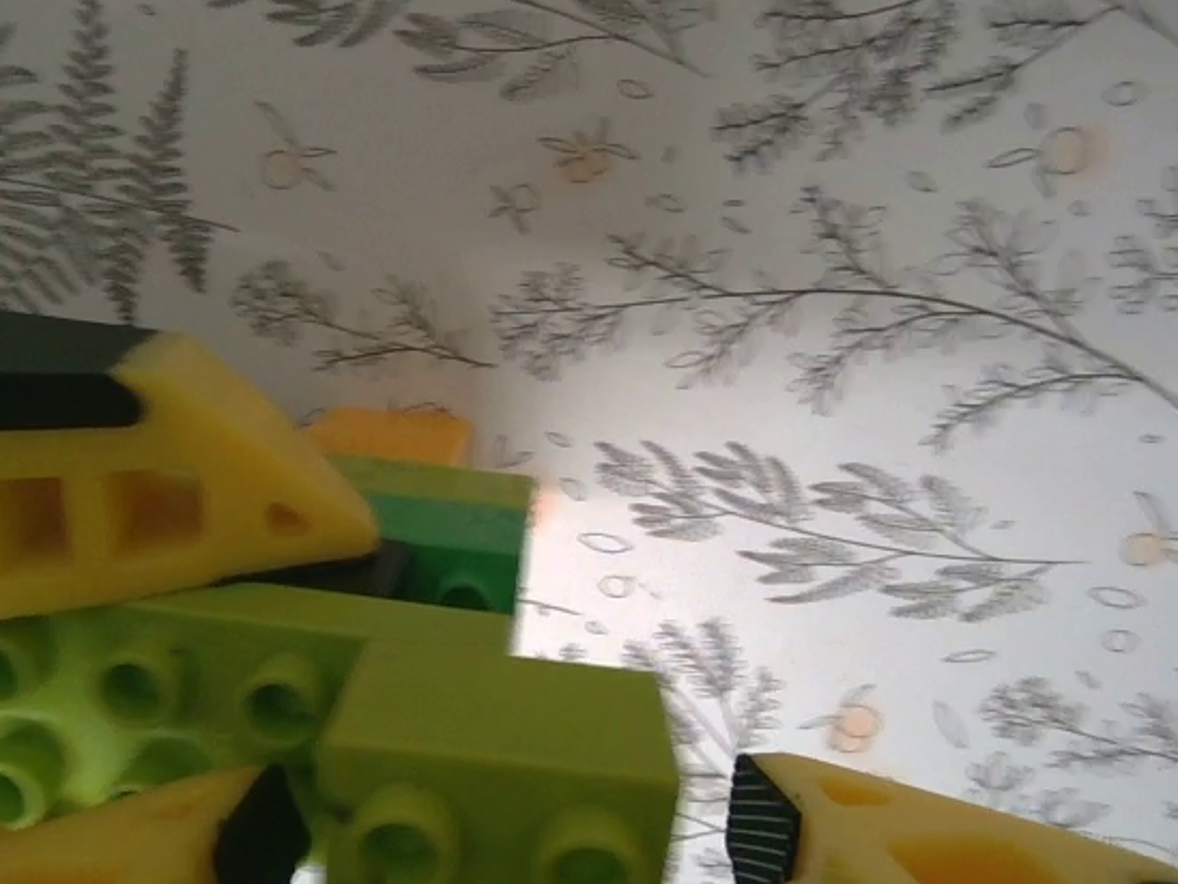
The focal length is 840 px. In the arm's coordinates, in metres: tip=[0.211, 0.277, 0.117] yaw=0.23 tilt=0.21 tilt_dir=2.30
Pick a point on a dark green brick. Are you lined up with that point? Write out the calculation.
Dark green brick: pixel (448, 543)
Spot straight below the gripper: (507, 796)
Offset right in the picture ≈ -0.010 m
Offset up in the picture ≈ 0.022 m
Picture right, in the arm's axes = (cos(yaw), sin(yaw)) = (cos(0.23), sin(0.23)) = (0.974, 0.228)
Picture up, in the arm's axes = (-sin(yaw), cos(yaw)) = (-0.228, 0.974)
Move = offset right × picture right + offset up × picture up = -0.010 × (0.974, 0.228) + 0.022 × (-0.228, 0.974) = (-0.015, 0.019) m
Goal = tip + move = (0.211, 0.277) + (-0.015, 0.019) = (0.196, 0.296) m
Length of the move = √((-0.015)² + 0.019²) = 0.024 m
Lined up (within 0.02 m)? 0.024 ≥ 0.02, so no
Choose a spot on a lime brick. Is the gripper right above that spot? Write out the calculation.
Lime brick: pixel (495, 811)
Spot straight below the gripper: (507, 796)
Offset right in the picture ≈ 0.001 m
Offset up in the picture ≈ 0.013 m
Picture right, in the arm's axes = (cos(yaw), sin(yaw)) = (cos(0.23), sin(0.23)) = (0.974, 0.228)
Picture up, in the arm's axes = (-sin(yaw), cos(yaw)) = (-0.228, 0.974)
Move = offset right × picture right + offset up × picture up = 0.001 × (0.974, 0.228) + 0.013 × (-0.228, 0.974) = (-0.002, 0.013) m
Goal = tip + move = (0.211, 0.277) + (-0.002, 0.013) = (0.209, 0.290) m
Length of the move = √((-0.002)² + 0.013²) = 0.013 m
Lined up (within 0.02 m)? 0.013 < 0.02, so yes
